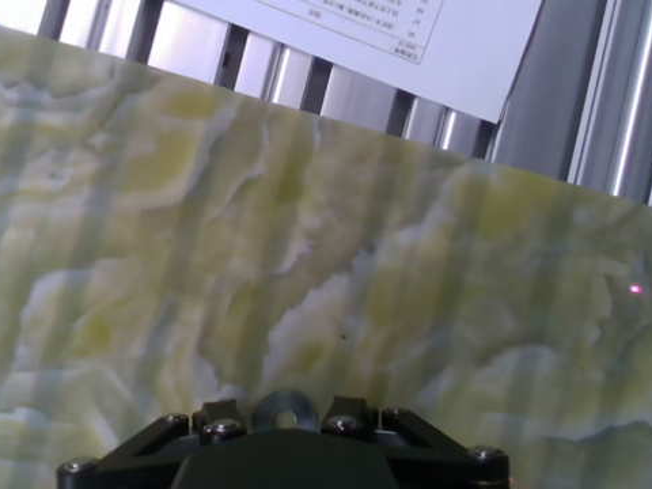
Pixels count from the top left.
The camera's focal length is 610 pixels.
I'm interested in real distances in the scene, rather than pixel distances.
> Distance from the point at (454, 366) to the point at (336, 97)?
130 millimetres
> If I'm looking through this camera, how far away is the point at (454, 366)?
273 millimetres
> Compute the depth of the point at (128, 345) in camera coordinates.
260 millimetres
